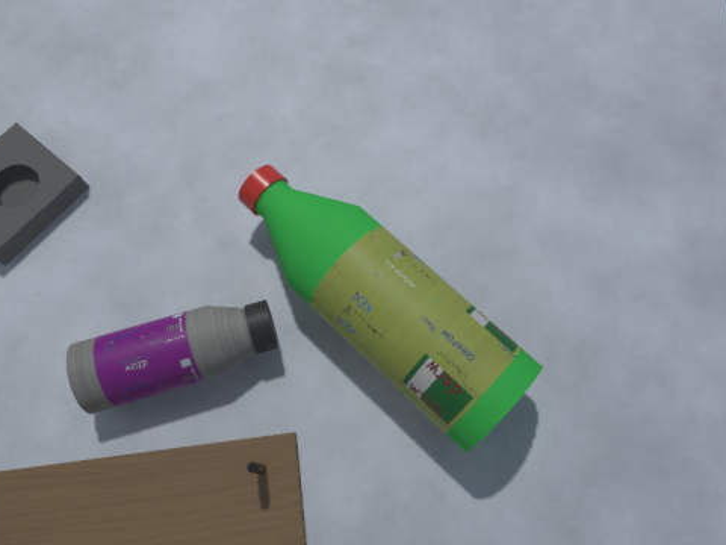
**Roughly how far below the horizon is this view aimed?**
71 degrees

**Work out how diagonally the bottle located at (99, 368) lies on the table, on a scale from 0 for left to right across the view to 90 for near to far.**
17 degrees

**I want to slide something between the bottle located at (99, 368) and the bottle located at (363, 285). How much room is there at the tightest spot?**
0.6 inches

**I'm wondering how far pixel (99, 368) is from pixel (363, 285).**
6.0 inches

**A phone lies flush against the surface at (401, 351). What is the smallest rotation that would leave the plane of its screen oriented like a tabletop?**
40 degrees

